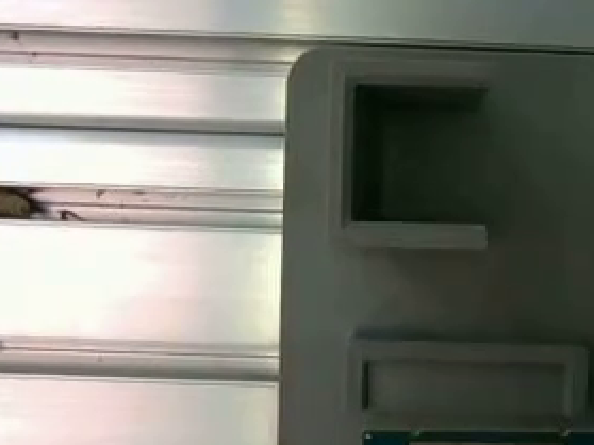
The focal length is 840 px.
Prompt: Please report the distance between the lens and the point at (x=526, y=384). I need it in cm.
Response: About 19.5 cm.

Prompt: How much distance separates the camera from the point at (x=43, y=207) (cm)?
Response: About 23.2 cm.

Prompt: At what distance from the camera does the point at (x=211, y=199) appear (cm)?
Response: Somewhere near 22.2 cm.

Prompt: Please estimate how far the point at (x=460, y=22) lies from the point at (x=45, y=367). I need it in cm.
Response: Somewhere around 14.0 cm.

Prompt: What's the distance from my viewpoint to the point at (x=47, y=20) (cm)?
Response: Looks like 22.6 cm.

